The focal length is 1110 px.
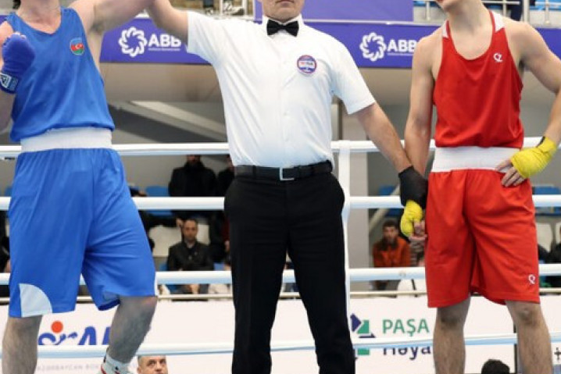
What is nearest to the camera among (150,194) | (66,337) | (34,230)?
(34,230)

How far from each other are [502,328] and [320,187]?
5.62m

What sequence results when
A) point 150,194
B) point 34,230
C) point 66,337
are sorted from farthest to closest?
1. point 150,194
2. point 66,337
3. point 34,230

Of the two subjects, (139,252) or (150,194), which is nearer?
(139,252)

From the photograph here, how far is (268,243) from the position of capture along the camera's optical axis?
337 cm

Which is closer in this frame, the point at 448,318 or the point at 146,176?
the point at 448,318

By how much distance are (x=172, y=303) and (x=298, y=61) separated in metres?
5.24

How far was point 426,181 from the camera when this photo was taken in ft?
11.5

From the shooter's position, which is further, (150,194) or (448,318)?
(150,194)

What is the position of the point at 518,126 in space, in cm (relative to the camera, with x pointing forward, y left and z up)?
(348, -75, 19)

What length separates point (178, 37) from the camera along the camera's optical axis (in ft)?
11.6

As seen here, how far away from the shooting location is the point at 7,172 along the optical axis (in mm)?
14380

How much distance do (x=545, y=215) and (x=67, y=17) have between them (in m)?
12.2

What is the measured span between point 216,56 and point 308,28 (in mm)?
314

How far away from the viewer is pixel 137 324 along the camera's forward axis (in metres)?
3.23

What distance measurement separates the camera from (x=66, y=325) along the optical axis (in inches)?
321

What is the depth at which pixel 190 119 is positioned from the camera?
48.1 feet

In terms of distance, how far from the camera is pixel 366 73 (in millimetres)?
11774

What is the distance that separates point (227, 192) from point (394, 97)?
10278 mm

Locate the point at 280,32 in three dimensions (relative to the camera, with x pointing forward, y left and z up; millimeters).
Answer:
(3449, 1, 482)

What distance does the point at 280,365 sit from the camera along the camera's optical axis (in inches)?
334

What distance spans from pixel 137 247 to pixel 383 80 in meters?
9.22

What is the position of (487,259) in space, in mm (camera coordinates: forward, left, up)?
(3369, -626, -220)
